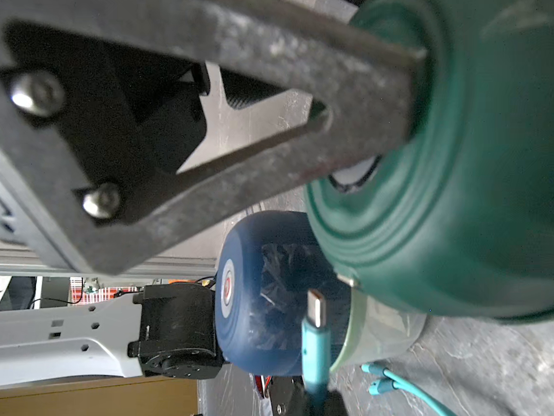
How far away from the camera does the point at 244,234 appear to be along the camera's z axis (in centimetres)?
17.5

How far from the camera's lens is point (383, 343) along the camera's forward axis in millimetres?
176

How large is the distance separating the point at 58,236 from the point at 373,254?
6.7cm

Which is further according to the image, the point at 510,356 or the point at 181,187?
the point at 510,356

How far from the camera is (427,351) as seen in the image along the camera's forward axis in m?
0.184

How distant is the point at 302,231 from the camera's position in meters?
0.170

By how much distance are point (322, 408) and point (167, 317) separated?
0.993 feet

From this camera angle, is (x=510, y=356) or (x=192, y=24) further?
(x=510, y=356)

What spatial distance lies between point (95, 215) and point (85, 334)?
31.8cm

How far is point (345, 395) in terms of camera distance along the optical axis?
258 millimetres

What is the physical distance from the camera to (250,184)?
0.226 ft

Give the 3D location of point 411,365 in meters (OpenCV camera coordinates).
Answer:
(0.086, 0.093, 0.194)

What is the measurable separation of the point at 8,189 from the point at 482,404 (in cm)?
19.7

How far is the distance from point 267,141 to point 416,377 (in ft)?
0.617

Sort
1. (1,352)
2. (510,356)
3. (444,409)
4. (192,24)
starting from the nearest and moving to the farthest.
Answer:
(192,24)
(510,356)
(444,409)
(1,352)

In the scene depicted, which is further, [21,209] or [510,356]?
[510,356]

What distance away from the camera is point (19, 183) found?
0.068 m

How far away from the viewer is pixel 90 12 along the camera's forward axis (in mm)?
55

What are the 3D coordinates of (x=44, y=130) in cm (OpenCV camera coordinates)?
(-3.9, -1.2, 6.3)

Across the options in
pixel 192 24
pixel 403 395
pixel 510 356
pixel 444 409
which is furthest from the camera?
pixel 403 395

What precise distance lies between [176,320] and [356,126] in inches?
13.23

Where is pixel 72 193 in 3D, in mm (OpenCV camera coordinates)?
(-39, -2, 70)

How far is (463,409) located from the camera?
0.158 metres
